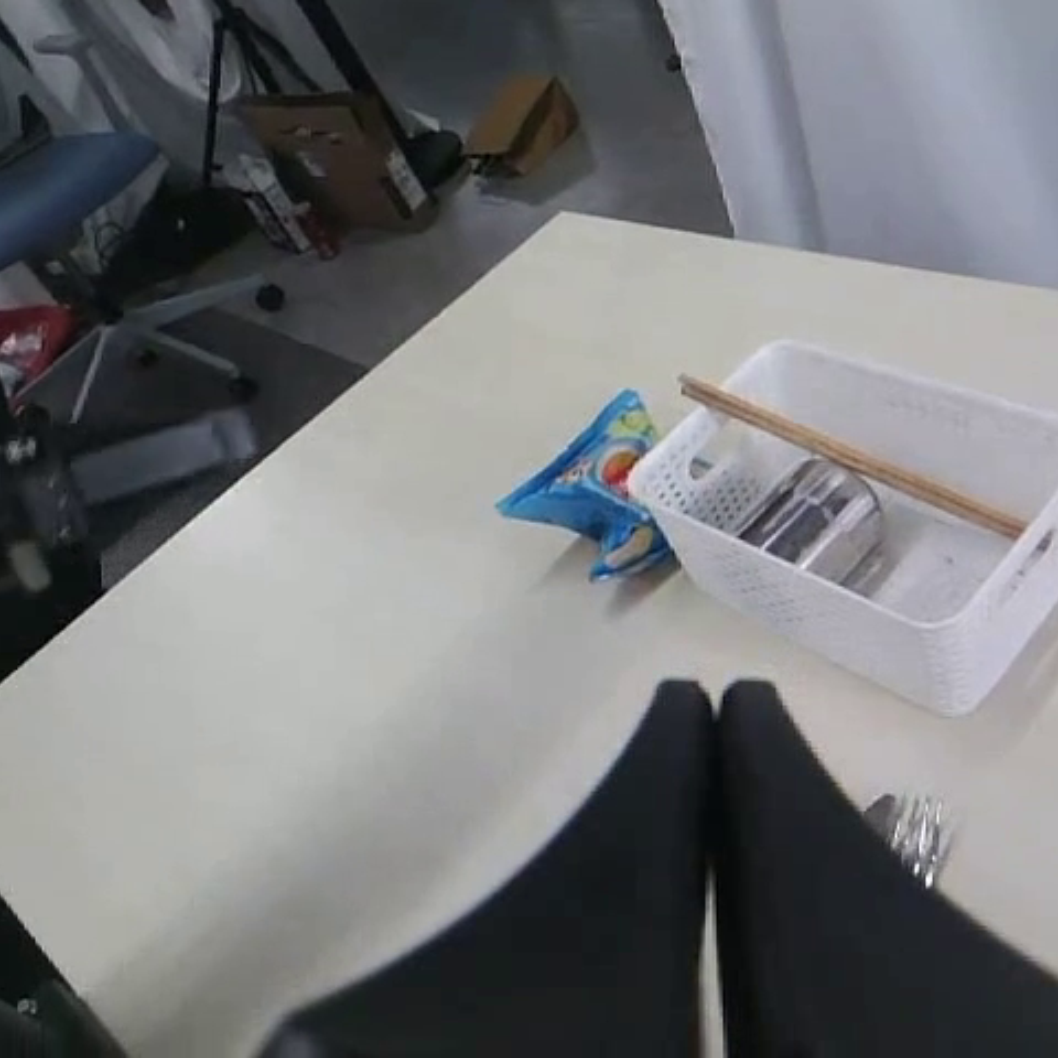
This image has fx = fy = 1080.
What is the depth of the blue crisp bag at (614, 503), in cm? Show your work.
Actual size ≈ 9.3 cm
Endpoints: (566, 450), (664, 558)
Apparent size = √((664 − 566)² + (558 − 450)²) = 146 px
Distance = focal length × actual size / apparent size = 1080 × 9.3 / 146 = 68.8 cm
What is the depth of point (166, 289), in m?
3.260
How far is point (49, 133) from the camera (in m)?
2.691
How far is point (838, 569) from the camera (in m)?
0.593
